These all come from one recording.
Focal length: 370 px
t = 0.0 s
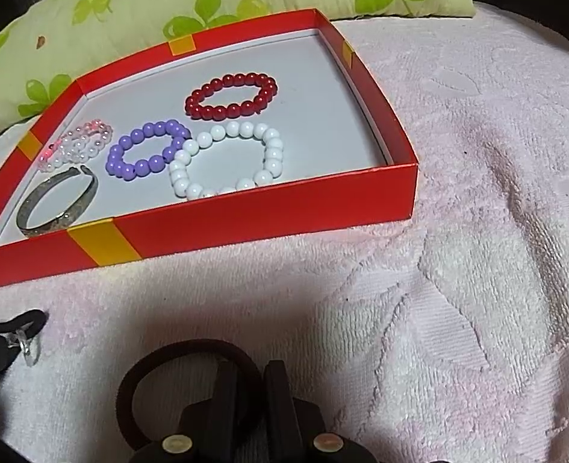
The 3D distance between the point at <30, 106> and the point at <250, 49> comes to 30.5cm.
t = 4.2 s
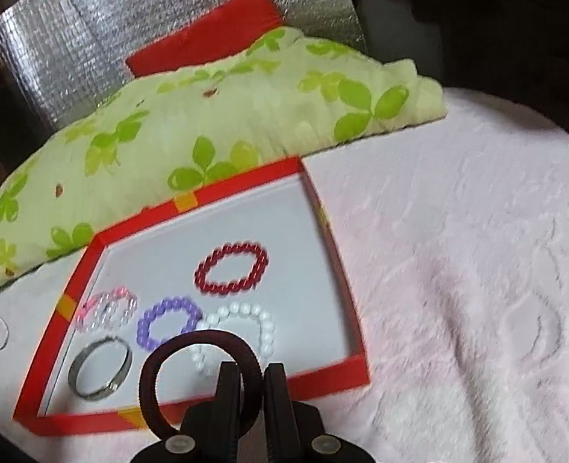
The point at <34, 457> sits 20.0cm from the camera.
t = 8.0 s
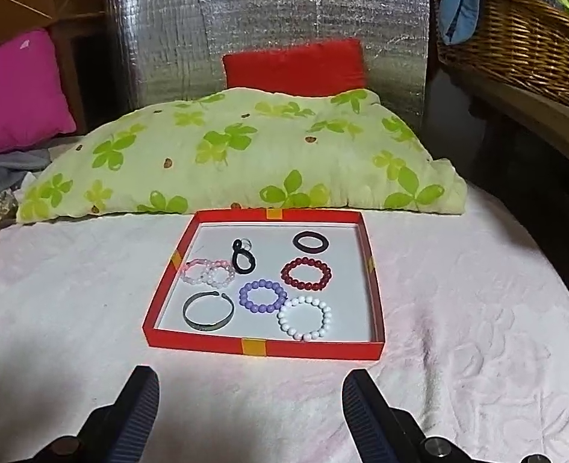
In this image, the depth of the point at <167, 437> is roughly 29.8cm.
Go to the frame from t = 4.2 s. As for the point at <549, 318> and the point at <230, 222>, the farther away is the point at <230, 222>.
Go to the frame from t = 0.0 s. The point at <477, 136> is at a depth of 19.7cm.
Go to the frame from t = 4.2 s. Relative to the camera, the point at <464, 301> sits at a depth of 22.0cm.
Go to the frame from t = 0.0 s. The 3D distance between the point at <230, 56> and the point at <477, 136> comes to 23.0cm.
